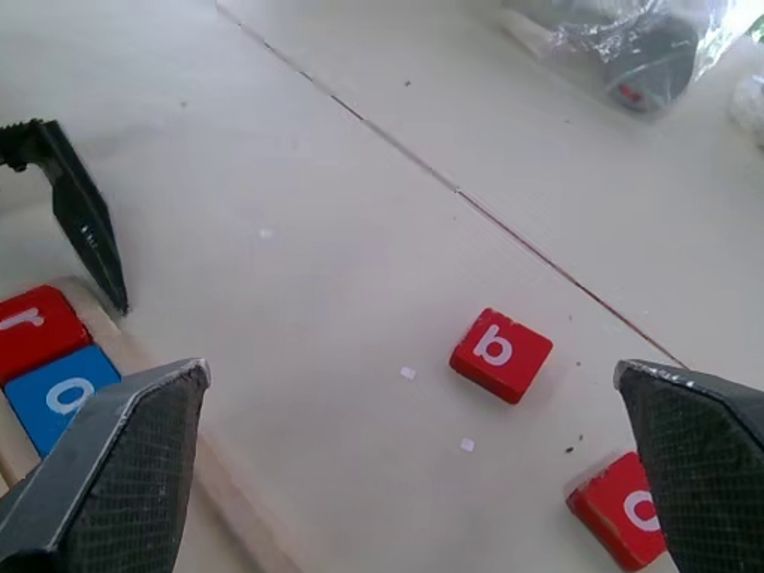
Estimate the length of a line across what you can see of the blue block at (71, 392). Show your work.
Real size ~ 3.3 cm
Endpoints: (21, 422), (114, 368)
Apparent size = sqrt((114 - 21)**2 + (422 - 368)**2) = 108 px
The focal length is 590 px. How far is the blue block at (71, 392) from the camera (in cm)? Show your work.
Distance from the camera = focal length * real size / apparent size = 590 * 3.3 / 108 = 18.0 cm
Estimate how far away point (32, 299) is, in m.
0.215
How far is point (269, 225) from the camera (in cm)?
26.6
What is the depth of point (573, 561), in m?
0.184
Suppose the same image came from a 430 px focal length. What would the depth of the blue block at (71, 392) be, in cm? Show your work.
Distance from the camera = focal length * real size / apparent size = 430 * 3.3 / 108 = 13.1 cm
